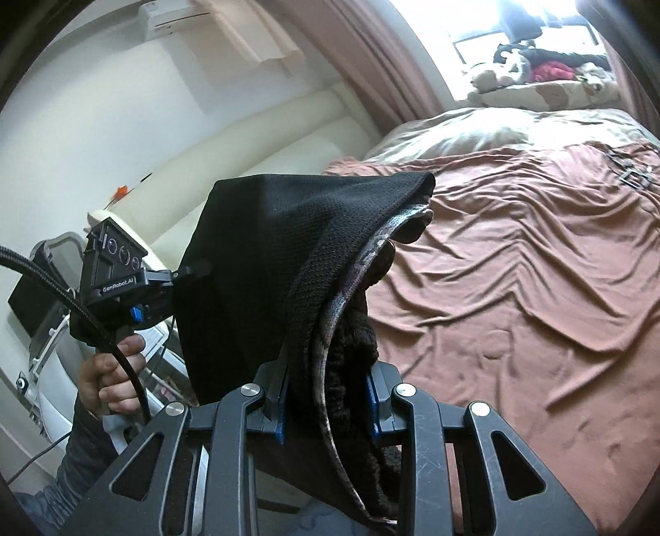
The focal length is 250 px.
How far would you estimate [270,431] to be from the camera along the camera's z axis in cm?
6.6

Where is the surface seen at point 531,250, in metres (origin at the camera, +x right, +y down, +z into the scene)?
(0.334, -0.048, 0.329)

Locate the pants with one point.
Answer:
(297, 256)

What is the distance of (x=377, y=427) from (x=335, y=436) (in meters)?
0.024

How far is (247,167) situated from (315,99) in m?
0.661

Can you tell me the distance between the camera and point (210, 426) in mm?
63

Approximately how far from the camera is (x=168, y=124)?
0.753 metres

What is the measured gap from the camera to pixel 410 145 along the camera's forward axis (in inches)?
37.51

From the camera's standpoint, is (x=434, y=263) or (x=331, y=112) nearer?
(x=434, y=263)

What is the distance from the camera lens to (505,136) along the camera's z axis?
2.043ft

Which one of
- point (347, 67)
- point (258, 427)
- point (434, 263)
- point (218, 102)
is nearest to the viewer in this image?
point (258, 427)

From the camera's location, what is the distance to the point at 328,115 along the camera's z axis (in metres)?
1.307

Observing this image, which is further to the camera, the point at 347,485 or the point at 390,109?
the point at 390,109

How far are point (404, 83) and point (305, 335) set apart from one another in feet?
5.443

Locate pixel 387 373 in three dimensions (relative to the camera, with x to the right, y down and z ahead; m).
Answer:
(0.021, 0.034, 0.087)

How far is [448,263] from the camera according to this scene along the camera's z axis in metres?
0.429

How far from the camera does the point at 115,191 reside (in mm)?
688

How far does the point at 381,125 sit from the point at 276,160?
0.828 m
